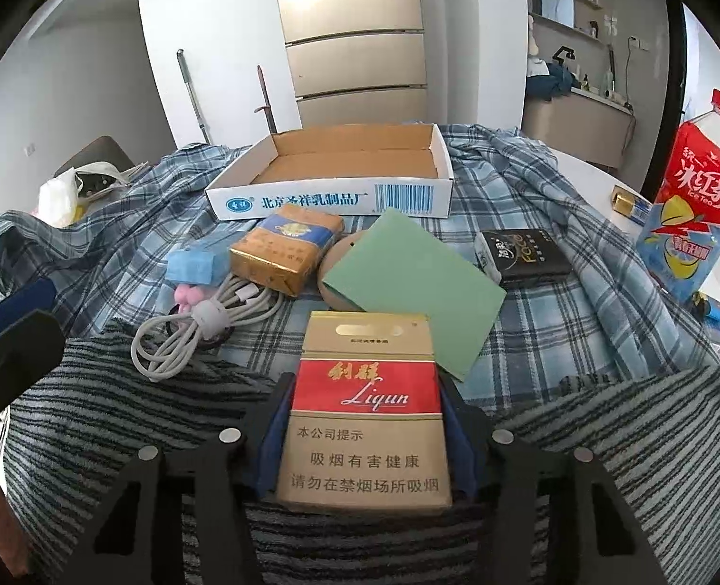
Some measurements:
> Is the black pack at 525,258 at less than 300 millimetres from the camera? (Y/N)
Y
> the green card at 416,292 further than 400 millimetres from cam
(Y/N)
N
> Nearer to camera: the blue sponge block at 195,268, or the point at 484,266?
the blue sponge block at 195,268
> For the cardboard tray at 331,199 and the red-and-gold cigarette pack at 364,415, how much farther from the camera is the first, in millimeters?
around 156 millimetres
